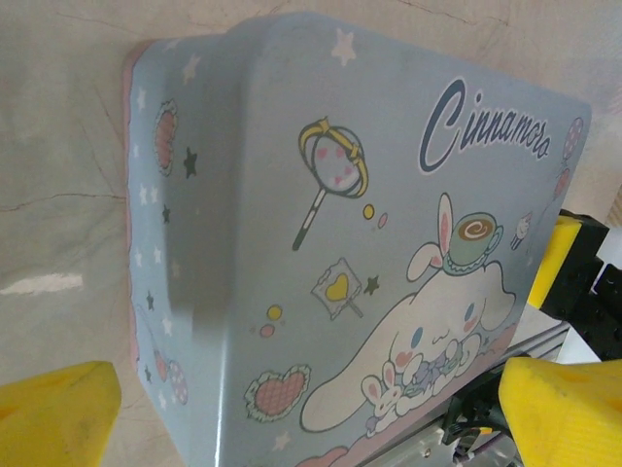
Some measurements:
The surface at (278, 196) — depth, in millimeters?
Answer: 69 millimeters.
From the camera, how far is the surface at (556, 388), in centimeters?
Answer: 7 centimeters.
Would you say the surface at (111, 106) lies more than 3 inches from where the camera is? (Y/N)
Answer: Y.
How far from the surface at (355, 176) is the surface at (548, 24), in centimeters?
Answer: 28 centimeters.
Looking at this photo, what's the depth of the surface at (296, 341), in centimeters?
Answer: 9 centimeters.
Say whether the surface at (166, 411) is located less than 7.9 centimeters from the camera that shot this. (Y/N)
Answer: N.
